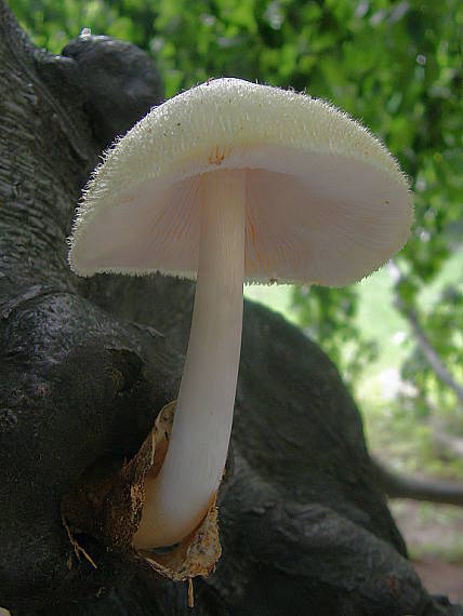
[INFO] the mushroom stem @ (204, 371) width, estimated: 1.9 cm.
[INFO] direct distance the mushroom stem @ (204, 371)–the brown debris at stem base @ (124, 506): 5.6 cm.
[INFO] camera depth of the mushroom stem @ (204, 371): 29.6 cm.
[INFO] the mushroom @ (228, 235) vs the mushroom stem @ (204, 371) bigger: The mushroom.
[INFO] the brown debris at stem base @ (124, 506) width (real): 5.6 cm.
